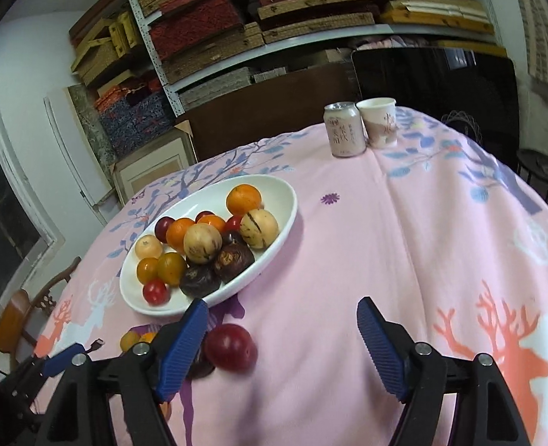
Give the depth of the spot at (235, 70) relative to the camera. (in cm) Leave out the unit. 102.0
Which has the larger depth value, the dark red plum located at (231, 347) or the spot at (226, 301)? spot at (226, 301)
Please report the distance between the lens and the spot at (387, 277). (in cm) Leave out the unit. 18.8
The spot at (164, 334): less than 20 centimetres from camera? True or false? true
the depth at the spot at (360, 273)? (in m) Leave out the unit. 0.203
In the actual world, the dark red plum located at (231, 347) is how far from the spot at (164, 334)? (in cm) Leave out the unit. 8.7
